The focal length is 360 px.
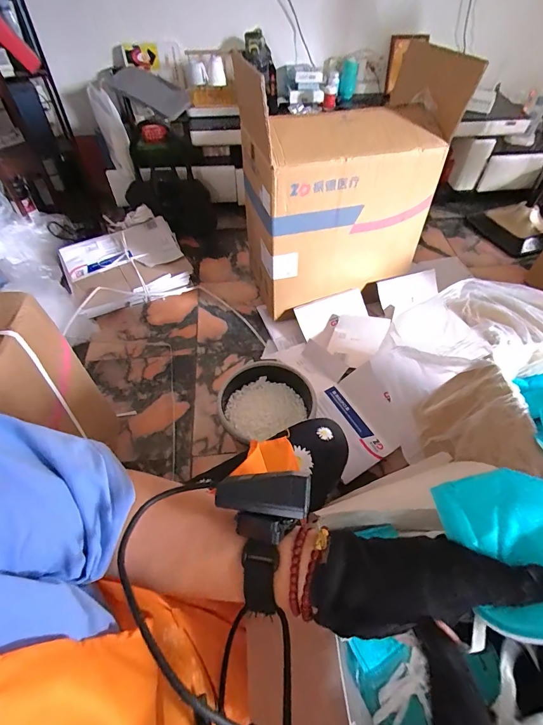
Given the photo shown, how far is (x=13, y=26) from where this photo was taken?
43.54 inches

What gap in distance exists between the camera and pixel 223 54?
1434 mm

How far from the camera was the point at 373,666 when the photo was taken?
36.1 cm

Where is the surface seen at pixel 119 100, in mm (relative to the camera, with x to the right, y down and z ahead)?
(-576, -993, 1371)

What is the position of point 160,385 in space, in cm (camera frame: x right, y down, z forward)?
(-36.9, 7.7, 119.9)

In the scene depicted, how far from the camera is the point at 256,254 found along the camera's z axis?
1.410 meters

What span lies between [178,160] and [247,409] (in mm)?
1180

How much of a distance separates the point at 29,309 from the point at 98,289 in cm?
63.5

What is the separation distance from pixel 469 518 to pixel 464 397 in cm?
42.4

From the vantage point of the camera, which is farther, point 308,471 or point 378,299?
point 378,299

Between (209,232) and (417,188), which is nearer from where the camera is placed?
(417,188)

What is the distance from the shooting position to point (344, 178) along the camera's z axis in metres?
1.028

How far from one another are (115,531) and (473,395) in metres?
0.585

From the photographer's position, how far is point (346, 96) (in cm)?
169.2

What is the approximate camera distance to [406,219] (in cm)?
117.7

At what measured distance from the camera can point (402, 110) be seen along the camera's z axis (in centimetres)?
113.7

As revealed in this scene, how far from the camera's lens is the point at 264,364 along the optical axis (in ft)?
3.150

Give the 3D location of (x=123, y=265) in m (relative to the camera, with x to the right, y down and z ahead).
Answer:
(-0.571, -0.373, 1.392)

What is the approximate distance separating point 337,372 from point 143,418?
2.080 ft

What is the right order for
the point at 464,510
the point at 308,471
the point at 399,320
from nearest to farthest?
the point at 464,510
the point at 308,471
the point at 399,320

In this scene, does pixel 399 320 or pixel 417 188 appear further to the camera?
pixel 417 188

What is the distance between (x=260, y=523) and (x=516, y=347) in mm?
597

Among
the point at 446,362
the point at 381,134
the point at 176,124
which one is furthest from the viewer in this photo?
the point at 176,124
